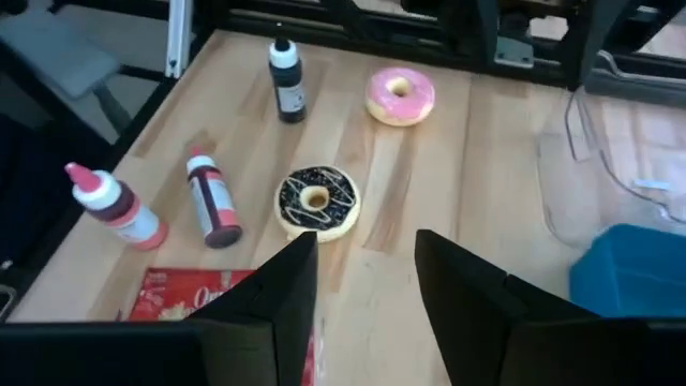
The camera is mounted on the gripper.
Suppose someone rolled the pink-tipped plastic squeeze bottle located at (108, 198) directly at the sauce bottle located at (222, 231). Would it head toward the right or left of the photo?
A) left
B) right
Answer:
B)
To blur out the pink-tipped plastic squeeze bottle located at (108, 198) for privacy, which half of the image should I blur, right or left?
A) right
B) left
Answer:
B)
